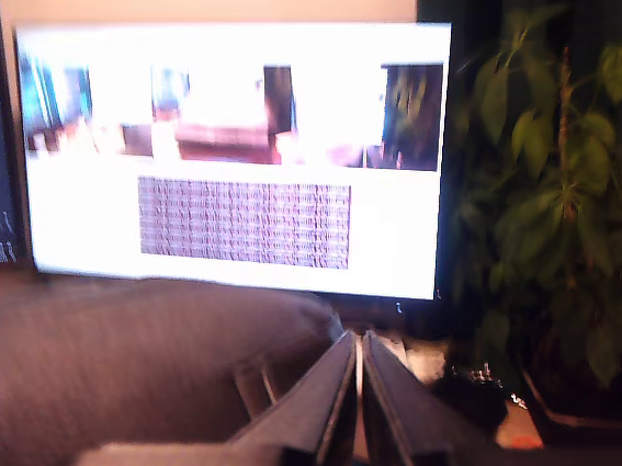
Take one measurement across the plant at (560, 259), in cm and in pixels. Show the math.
Real size ≈ 35.0 cm
Endpoints: (551, 386), (573, 82)
Size in the image = √((573 − 551)² + (386 − 82)²) = 305 px
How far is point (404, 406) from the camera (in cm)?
9.0
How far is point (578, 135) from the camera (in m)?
0.517
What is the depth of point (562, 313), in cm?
56.8
